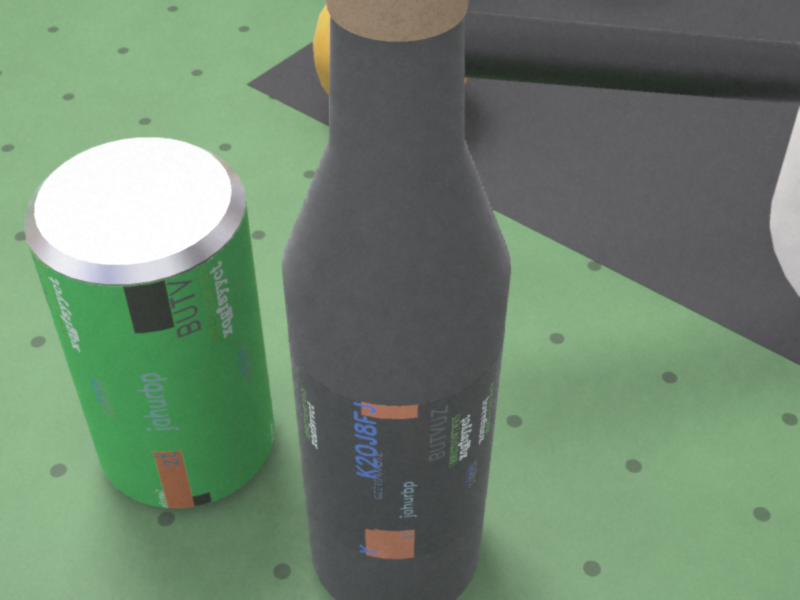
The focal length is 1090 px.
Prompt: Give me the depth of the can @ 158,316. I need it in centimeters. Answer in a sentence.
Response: It's roughly 31.8 centimetres from the lens.

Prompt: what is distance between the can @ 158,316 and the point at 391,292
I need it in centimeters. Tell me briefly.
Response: Roughly 9.2 centimetres.

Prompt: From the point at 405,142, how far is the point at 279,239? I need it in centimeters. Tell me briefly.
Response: roughly 26.2 centimetres

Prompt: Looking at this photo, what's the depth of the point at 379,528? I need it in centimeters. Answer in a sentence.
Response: That's 32.3 centimetres.

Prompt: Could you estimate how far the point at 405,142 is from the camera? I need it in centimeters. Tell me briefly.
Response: Depth: 23.8 centimetres.

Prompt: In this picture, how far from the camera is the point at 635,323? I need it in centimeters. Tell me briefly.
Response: 45.8 centimetres, roughly.

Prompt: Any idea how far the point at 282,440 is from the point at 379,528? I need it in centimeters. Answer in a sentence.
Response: The distance is about 10.1 centimetres.

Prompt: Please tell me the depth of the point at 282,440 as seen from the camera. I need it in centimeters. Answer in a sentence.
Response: I'd estimate 41.5 centimetres.

